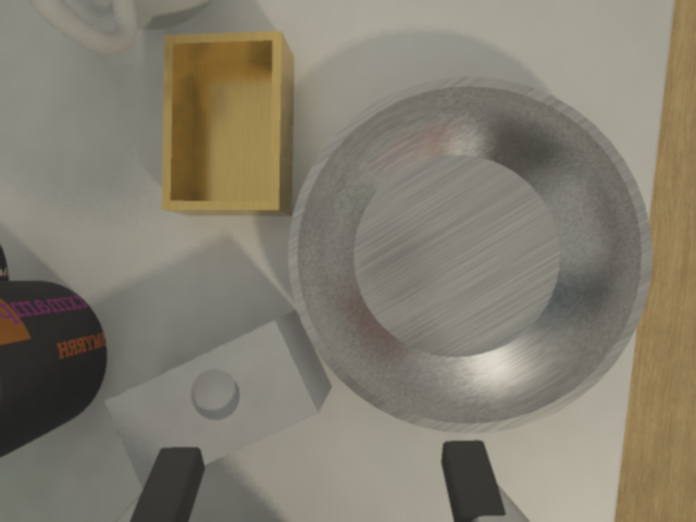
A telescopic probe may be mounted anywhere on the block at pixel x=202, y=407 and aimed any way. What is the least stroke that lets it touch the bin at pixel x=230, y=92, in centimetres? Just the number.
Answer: 4.7
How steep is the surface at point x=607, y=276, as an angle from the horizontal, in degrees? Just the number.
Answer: 52
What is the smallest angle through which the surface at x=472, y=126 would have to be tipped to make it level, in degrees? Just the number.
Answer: 46
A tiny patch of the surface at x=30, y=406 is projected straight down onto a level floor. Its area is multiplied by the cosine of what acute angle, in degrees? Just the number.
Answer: 89
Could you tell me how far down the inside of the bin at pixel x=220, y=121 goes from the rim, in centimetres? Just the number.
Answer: 2.3
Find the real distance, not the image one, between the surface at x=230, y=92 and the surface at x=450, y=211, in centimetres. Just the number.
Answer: 12.5
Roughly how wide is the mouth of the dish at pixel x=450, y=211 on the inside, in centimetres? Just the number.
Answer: 14.1
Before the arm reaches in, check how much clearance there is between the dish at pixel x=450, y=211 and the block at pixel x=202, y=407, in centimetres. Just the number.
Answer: 0.7
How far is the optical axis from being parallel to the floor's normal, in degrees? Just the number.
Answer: 6
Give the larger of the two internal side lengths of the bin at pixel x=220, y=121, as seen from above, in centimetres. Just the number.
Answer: 7.2
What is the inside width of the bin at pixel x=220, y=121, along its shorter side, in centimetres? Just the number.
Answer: 4.7
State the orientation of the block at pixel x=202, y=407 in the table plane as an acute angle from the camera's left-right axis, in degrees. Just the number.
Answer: 26
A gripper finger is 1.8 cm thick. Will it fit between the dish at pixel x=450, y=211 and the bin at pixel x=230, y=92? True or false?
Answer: False.
